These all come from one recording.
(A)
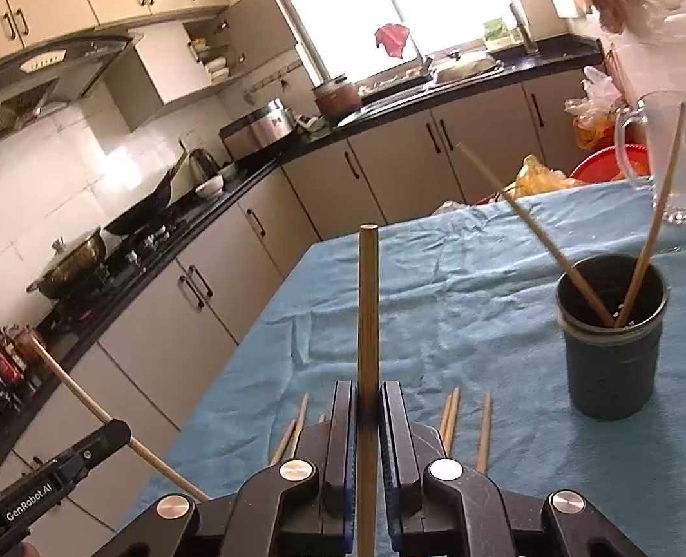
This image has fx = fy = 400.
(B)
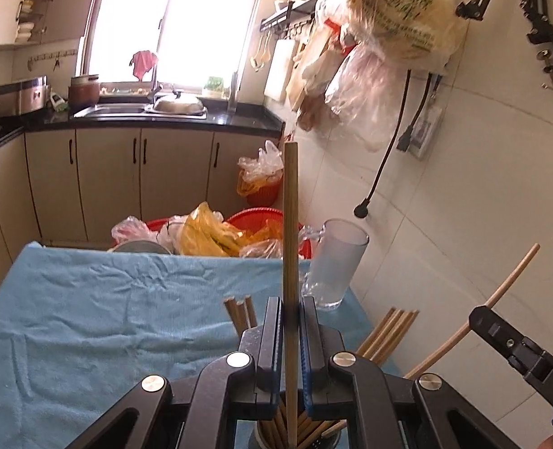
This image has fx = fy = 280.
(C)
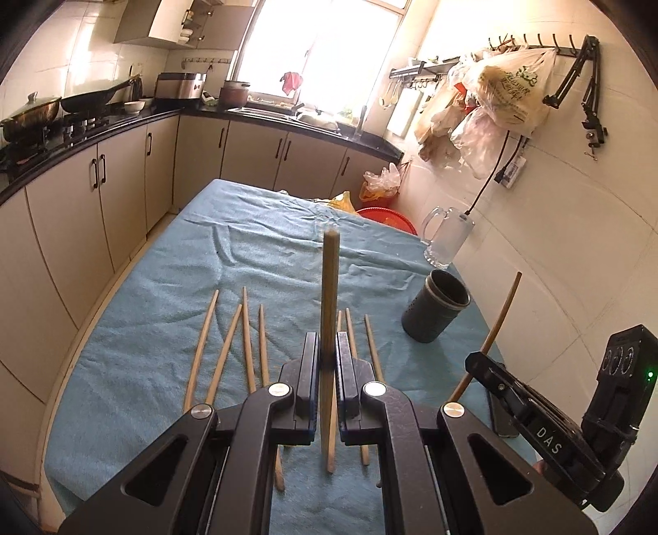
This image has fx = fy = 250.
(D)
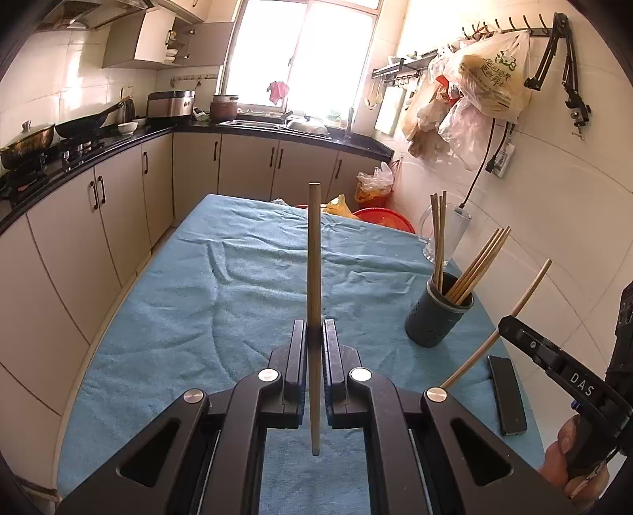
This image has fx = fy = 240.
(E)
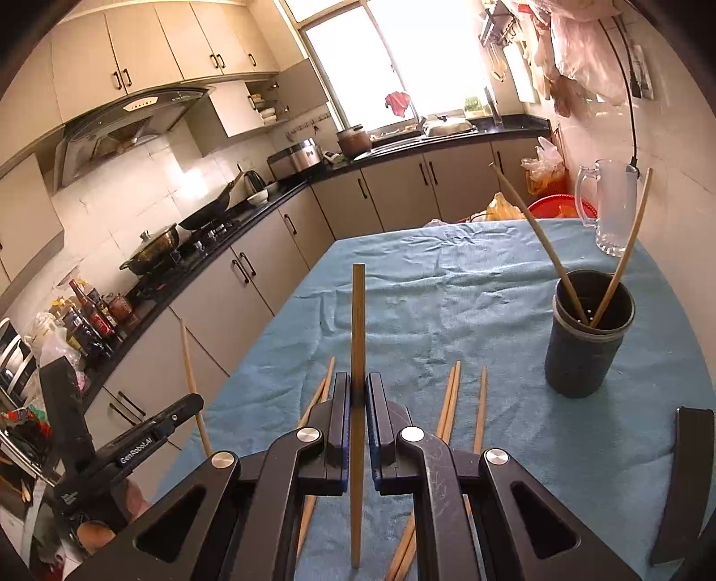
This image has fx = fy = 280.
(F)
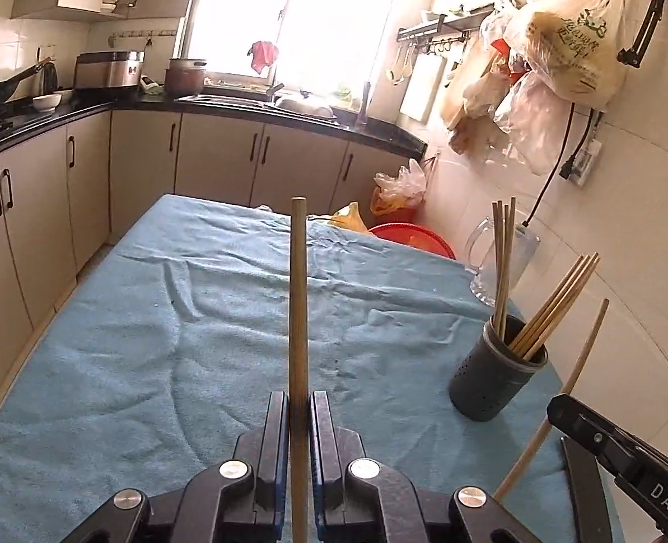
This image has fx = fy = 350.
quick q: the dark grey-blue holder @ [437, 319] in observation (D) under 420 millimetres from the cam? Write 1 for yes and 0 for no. 1
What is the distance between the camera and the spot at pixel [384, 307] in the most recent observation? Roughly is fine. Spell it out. four hundred seventy-four millimetres
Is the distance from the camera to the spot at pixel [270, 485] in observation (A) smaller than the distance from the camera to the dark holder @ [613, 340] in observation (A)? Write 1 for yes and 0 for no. 1
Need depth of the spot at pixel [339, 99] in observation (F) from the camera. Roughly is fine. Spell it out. one thousand eight hundred fifty-four millimetres
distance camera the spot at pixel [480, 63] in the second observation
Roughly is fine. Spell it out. three hundred thirty-six millimetres
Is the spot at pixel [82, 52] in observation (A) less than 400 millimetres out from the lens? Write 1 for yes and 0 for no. 0
